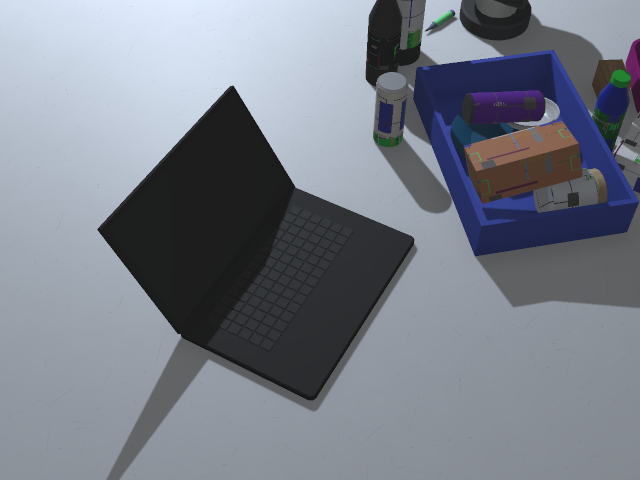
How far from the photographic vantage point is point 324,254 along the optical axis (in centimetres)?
147.2

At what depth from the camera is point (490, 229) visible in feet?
4.725

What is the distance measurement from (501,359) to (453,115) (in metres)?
0.519

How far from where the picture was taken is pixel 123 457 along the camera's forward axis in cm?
126.2

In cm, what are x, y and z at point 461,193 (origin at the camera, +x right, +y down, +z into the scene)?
(23.0, -7.6, 150.7)

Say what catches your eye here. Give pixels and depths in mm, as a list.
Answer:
- laptop [252, 253]: 1473 mm
- box [523, 161]: 1440 mm

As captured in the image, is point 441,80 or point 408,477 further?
point 441,80

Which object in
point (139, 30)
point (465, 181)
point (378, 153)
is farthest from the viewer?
point (139, 30)

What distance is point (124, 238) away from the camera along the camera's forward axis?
130.2 centimetres

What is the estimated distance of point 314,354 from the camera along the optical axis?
135.4cm

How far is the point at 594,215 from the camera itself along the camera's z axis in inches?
57.75

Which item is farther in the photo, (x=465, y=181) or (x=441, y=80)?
(x=441, y=80)

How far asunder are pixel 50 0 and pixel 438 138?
2.881 feet

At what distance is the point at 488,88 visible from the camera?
172.9cm

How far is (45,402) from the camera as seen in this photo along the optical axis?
131.5cm

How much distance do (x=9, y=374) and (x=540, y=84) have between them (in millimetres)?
1071

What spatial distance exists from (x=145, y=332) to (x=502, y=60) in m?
0.806

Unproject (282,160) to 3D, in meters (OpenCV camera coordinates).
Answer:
(-0.065, -0.139, 1.620)
